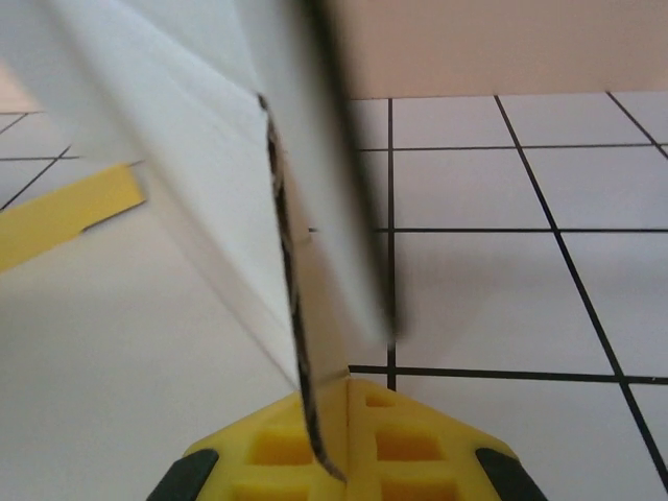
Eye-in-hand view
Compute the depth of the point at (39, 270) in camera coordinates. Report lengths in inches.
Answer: About 10.3 in from the camera.
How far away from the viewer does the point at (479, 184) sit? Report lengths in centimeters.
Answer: About 29.0 cm from the camera.
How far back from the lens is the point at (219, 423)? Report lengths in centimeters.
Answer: Its depth is about 17.9 cm.
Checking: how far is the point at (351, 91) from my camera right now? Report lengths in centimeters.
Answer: Looks like 40.3 cm.
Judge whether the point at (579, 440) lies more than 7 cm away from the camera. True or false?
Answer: true
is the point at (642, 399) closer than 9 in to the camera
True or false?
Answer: true
